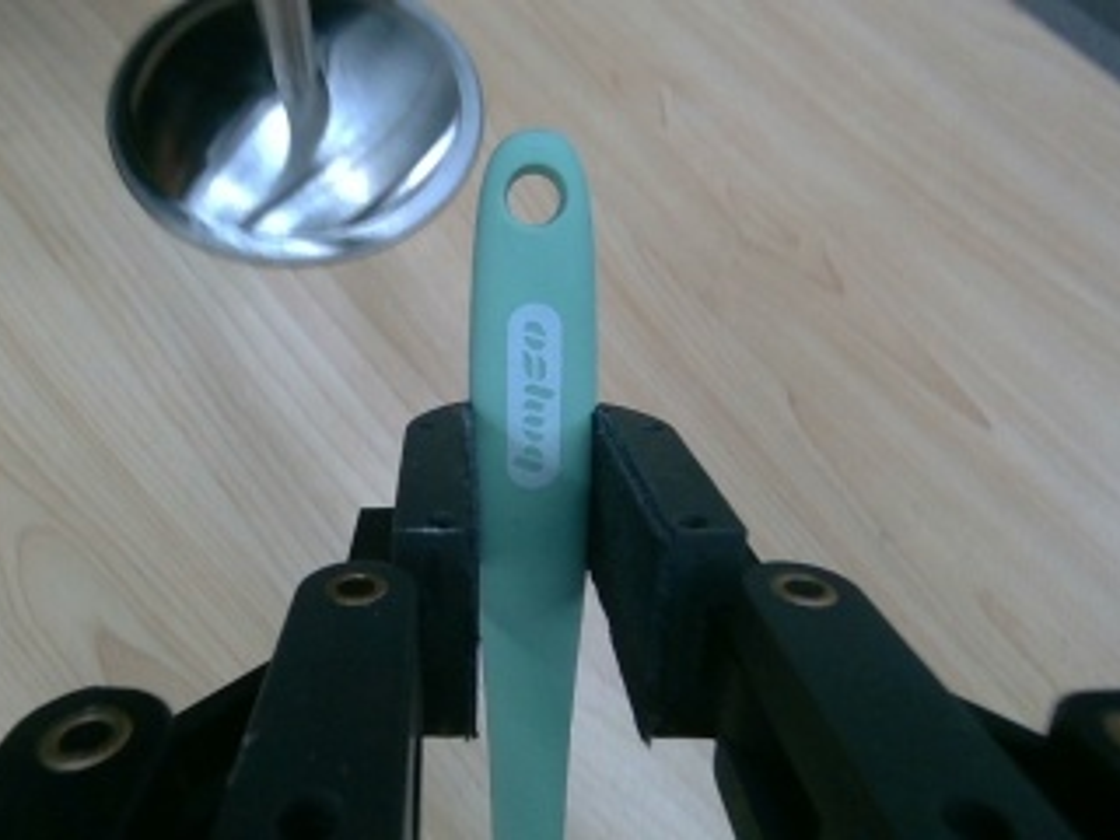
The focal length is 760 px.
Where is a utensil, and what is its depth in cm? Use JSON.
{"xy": [295, 113], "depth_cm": 29.4}
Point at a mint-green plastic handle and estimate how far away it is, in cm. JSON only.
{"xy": [533, 327], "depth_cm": 9.7}
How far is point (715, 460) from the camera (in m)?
0.264
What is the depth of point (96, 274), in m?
0.273
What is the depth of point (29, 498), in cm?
24.3
